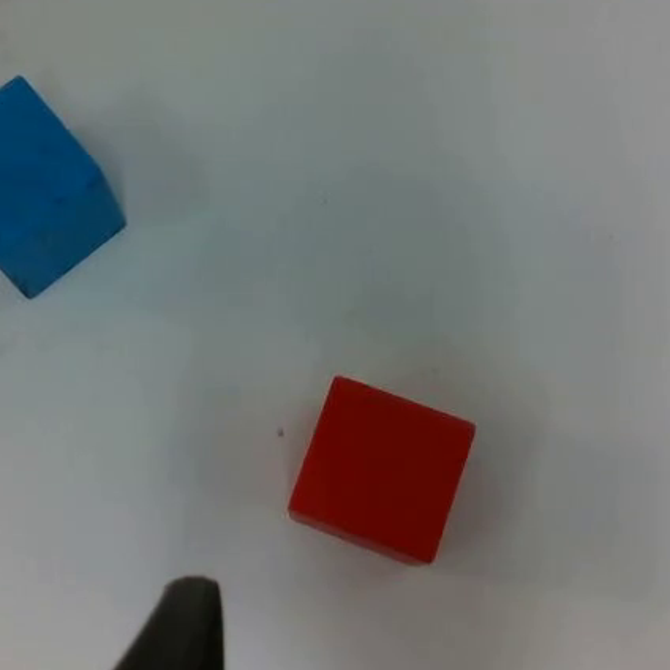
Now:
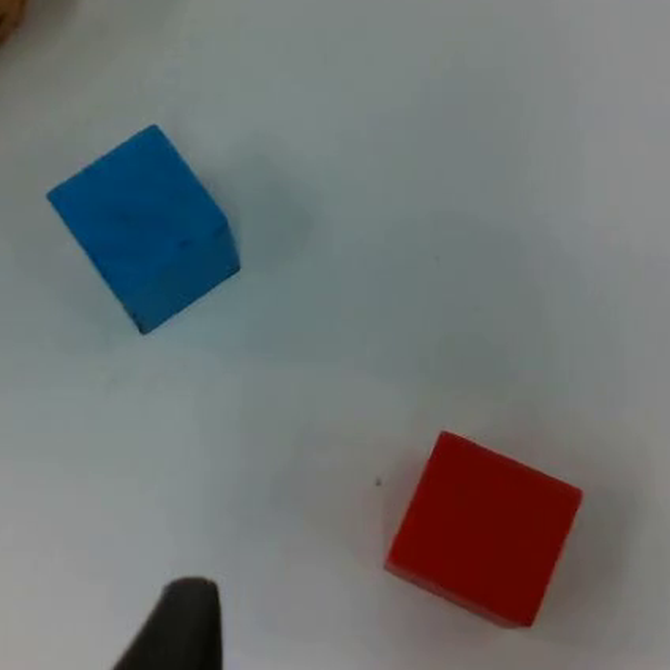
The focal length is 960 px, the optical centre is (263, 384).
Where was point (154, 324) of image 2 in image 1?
[39, 288]
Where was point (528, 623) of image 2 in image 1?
[429, 559]
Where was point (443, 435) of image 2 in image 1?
[336, 380]
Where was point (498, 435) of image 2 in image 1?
[394, 376]
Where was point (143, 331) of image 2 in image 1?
[27, 295]
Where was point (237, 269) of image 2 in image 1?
[123, 226]
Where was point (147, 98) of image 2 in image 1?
[14, 51]
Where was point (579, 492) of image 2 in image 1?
[472, 425]
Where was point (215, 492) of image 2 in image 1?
[114, 455]
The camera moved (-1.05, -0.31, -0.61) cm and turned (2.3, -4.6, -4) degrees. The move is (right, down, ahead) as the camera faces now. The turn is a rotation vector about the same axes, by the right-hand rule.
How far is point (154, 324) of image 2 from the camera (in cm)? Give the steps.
Match in image 1: (39, 288)
Lens distortion: small
With the camera's turn undone = (39, 288) rotated by (-2.3, 4.6, 4) degrees = (125, 315)
Disparity in x = 125 − 154 = -29 px
Pixels from centre = 125 − 263 = -138 px
Depth = (focal length × move right − pixels from centre × move ahead) ÷ disparity = (960 × (-1.05) − (-138) × (-0.61)) ÷ (-29) = (-1008 − 84.18) ÷ (-29) = -1092.18 ÷ (-29) = 37.7 cm
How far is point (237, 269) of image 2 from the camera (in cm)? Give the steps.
Match in image 1: (123, 226)
Lens distortion: small
With the camera's turn undone = (123, 226) rotated by (-2.3, 4.6, 4) degrees = (211, 260)
Disparity in x = 211 − 237 = -26 px
Pixels from centre = 211 − 263 = -52 px
Depth = (focal length × move right − pixels from centre × move ahead) ÷ disparity = (960 × (-1.05) − (-52) × (-0.61)) ÷ (-26) = (-1008 − 31.72) ÷ (-26) = -1039.72 ÷ (-26) = 40.0 cm
